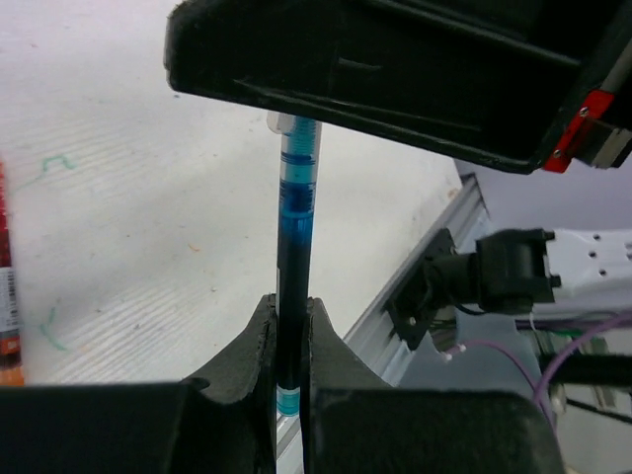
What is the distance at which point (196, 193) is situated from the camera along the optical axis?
0.274 meters

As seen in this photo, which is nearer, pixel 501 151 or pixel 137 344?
pixel 501 151

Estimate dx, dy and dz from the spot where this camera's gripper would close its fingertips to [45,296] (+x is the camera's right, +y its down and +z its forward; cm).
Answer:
(-13.5, 0.5, 4.9)

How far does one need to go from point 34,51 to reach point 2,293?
0.440 feet

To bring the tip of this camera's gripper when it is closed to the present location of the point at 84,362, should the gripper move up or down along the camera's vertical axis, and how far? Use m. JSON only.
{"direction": "down", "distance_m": 0.042}

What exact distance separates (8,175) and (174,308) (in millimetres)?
114

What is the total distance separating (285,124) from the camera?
0.299 ft

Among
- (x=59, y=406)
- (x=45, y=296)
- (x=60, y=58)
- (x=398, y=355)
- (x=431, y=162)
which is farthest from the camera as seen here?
(x=431, y=162)

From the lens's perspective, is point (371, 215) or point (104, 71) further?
point (371, 215)

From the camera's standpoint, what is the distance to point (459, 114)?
84 millimetres

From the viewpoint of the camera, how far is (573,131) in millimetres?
89

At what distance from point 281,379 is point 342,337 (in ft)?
0.835

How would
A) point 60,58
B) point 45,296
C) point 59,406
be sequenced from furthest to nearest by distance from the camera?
point 60,58, point 45,296, point 59,406

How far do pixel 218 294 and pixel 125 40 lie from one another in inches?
7.14

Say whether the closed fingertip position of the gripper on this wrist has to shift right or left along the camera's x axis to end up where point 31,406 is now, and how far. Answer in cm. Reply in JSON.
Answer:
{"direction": "left", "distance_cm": 1.7}

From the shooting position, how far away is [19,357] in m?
0.181

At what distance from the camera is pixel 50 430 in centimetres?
3.1

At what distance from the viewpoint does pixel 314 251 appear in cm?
35.8

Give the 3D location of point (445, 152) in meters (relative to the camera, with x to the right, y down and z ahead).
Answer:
(0.028, -0.020, 0.086)

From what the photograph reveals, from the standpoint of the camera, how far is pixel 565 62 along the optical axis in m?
0.077

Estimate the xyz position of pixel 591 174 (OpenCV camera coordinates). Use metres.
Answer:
(0.428, -0.105, 0.607)

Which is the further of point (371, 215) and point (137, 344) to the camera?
point (371, 215)

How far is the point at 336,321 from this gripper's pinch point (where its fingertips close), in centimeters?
22.4

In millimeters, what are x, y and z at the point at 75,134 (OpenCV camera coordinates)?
(-143, -61, 220)

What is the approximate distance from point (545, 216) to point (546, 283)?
1.177 ft

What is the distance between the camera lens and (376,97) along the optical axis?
8.1cm
